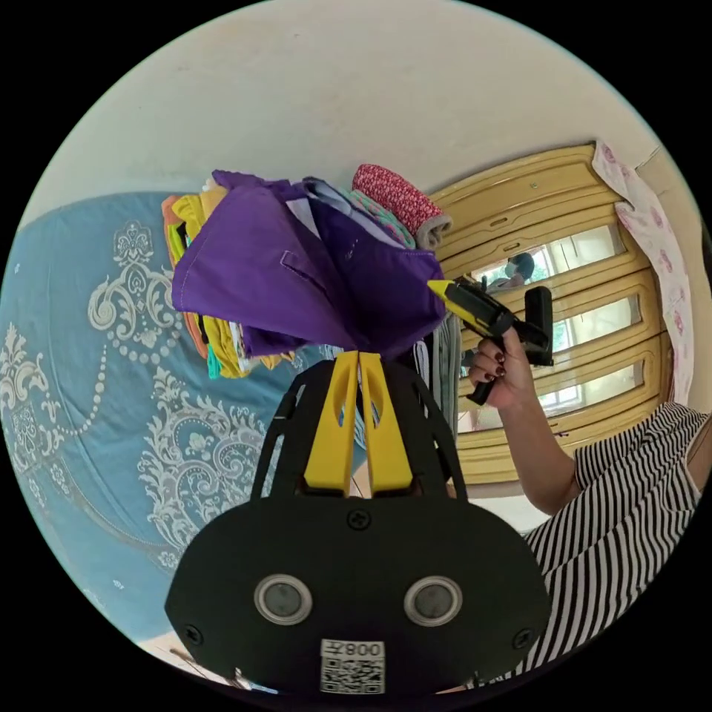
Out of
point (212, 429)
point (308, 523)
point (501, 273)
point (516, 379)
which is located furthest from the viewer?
point (501, 273)

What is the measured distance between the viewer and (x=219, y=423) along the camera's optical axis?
27.9cm

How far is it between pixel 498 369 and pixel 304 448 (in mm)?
236

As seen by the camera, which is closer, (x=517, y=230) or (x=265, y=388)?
(x=265, y=388)

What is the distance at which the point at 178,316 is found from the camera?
0.254 m

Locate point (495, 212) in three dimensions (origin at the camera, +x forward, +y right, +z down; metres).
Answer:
(0.550, 0.509, -0.548)

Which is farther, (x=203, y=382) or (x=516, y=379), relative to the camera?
(x=203, y=382)

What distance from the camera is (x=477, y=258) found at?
2.122 feet

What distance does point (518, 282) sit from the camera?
659 millimetres

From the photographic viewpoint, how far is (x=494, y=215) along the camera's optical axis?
1.824 feet

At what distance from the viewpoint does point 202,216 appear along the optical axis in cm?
18.9

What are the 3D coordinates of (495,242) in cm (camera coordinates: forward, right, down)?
(59.0, 50.4, -43.1)

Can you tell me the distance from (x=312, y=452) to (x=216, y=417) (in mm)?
300

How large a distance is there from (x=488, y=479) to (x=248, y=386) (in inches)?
46.66

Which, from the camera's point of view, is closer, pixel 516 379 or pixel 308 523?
pixel 308 523

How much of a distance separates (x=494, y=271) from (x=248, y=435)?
0.965 meters

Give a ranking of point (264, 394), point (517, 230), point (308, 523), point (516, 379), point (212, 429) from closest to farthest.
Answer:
point (308, 523), point (516, 379), point (212, 429), point (264, 394), point (517, 230)

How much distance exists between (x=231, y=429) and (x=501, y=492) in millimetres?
1210

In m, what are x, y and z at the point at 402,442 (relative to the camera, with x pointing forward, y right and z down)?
(0.073, 0.016, 0.031)

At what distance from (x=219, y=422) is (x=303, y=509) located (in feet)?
1.032

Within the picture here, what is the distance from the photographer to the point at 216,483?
261 mm

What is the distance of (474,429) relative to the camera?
88.9 cm

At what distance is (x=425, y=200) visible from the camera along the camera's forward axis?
1.177ft
